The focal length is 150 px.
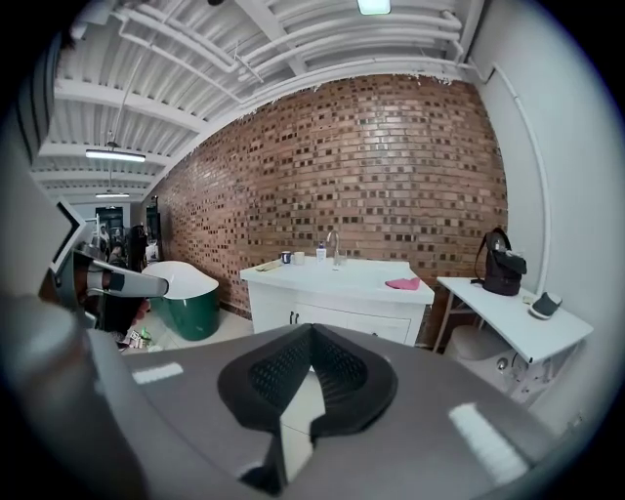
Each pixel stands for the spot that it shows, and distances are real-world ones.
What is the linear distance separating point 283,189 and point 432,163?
121.0 centimetres

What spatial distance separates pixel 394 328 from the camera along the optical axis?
0.589 metres

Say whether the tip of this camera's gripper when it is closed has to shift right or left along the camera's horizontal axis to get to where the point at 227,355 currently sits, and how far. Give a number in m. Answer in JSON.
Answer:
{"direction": "left", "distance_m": 0.036}

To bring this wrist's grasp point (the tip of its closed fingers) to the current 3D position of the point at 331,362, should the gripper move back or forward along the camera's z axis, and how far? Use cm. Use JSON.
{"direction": "back", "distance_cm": 2.6}

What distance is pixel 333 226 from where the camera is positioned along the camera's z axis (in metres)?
1.123

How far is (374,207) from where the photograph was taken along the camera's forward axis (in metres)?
0.995

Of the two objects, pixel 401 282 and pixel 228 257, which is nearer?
pixel 401 282

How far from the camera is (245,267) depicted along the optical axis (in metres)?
1.536

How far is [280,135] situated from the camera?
1.186 metres

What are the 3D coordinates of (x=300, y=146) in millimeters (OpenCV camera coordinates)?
(-113, -912, 1135)

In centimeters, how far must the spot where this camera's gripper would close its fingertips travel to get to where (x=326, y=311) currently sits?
65.9

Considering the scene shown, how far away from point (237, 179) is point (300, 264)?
119.4 cm

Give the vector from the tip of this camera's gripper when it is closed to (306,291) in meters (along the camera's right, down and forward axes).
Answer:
(-0.029, 0.160, 0.634)

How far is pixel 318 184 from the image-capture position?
1.122 m

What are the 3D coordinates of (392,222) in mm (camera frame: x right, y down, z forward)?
(562, -201, 962)

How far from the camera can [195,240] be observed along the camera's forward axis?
6.252ft

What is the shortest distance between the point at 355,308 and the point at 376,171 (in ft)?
3.091

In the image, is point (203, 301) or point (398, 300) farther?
point (203, 301)

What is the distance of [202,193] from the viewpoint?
172.2 cm

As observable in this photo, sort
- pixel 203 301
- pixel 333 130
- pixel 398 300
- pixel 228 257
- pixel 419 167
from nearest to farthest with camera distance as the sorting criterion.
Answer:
pixel 398 300, pixel 419 167, pixel 333 130, pixel 203 301, pixel 228 257

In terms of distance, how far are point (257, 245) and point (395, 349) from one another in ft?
4.907

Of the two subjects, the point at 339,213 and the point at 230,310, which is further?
the point at 230,310

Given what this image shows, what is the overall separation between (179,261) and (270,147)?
8.911 ft

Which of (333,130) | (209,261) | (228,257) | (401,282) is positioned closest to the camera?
(401,282)

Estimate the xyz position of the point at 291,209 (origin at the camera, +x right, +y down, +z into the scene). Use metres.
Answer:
(-0.187, -0.355, 1.237)

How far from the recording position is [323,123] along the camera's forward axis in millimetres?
1033

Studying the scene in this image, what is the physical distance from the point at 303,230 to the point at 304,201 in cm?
24.6
